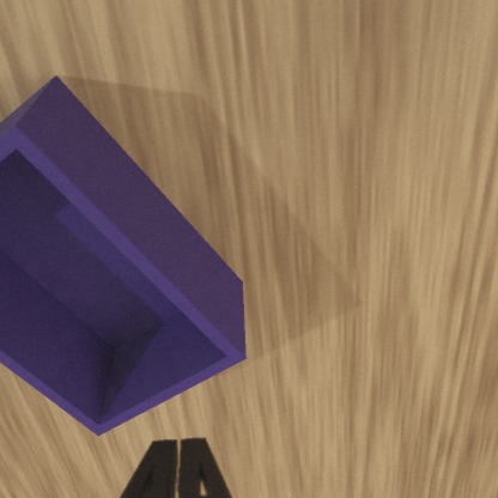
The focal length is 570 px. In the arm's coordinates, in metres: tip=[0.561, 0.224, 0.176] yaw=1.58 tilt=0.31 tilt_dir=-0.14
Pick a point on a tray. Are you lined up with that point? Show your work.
Tray: pixel (64, 269)
Where the gripper would land: (197, 214)
Error right in the picture ≈ -0.051 m
Error up in the picture ≈ -0.020 m
Picture right, in the arm's axes = (cos(yaw), sin(yaw)) = (cos(1.58), sin(1.58)) = (-0.009, 1.000)
Picture up, in the arm's axes = (-sin(yaw), cos(yaw)) = (-1.000, -0.009)
Move = error right × picture right + error up × picture up = -0.051 × (-0.009, 1.000) + (-0.020) × (-1.000, -0.009) = (0.020, -0.051) m
Goal = tip + move = (0.561, 0.224) + (0.020, -0.051) = (0.581, 0.173) m
Length of the move = √(0.020² + (-0.051)²) = 0.055 m
Lined up (within 0.02 m)? 0.055 ≥ 0.02, so no
